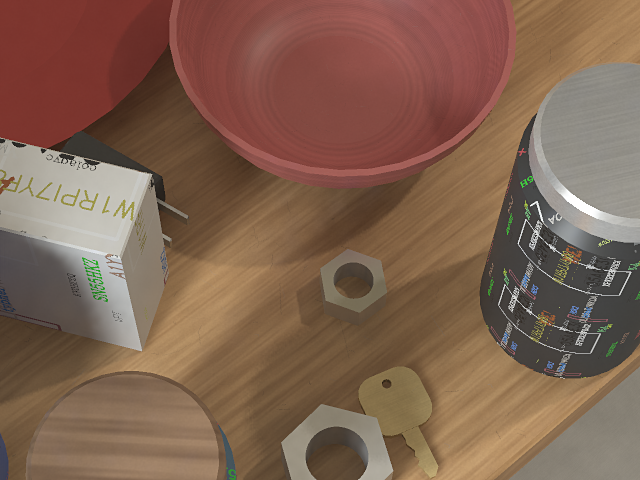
Compare the bowl at (x=343, y=81) with the surface at (x=381, y=434): which one is closer to the camera? It's the surface at (x=381, y=434).
What's the z-distance of the key at (x=400, y=410) from the camera? The camera is 0.570 meters from the key at (x=400, y=410).
How far from the camera would you say the nut at (x=358, y=269) is? Roughly 0.593 meters.
Give an estimate of the distance between the surface at (x=355, y=277) and the nut at (x=358, y=269). My estimate is 0.008 meters.
How far is the surface at (x=144, y=275) from where the picture was taken? Roughly 0.551 meters.
How far from the key at (x=400, y=410) is the surface at (x=102, y=158)? Best guess: 0.163 meters.
Tell me the distance from the camera to the surface at (x=277, y=74). Approximately 0.641 meters.
For the log: distance between the bowl at (x=343, y=81) and the surface at (x=381, y=434)? They're about 0.175 meters apart.
